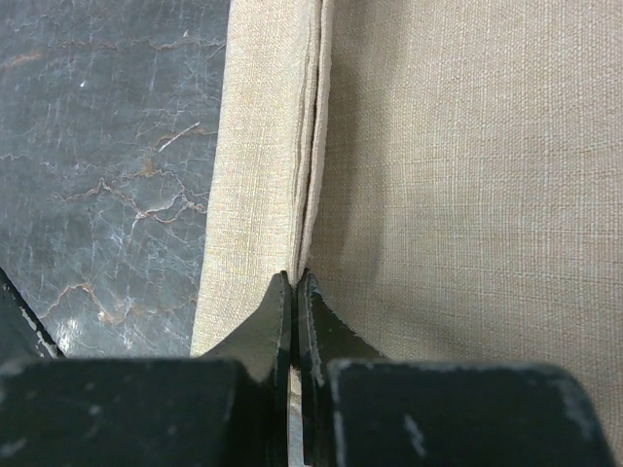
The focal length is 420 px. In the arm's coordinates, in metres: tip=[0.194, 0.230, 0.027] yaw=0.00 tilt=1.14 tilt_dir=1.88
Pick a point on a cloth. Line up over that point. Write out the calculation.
Cloth: pixel (511, 238)
Going straight down, the gripper lands at: (320, 283)
Offset right in the picture ≈ 0.068 m
Offset up in the picture ≈ 0.012 m
Picture right, in the arm's axes = (cos(yaw), sin(yaw)) = (cos(0.00), sin(0.00)) = (1.000, 0.000)
Picture up, in the arm's axes = (-sin(yaw), cos(yaw)) = (0.000, 1.000)
Move = offset right × picture right + offset up × picture up = 0.068 × (1.000, 0.000) + 0.012 × (0.000, 1.000) = (0.068, 0.012) m
New position = tip + move = (0.194, 0.230) + (0.068, 0.012) = (0.262, 0.242) m
Distance to move = √(0.068² + 0.012²) = 0.069 m
Lined up to begin with (within 0.02 m)? 0.069 ≥ 0.02, so no
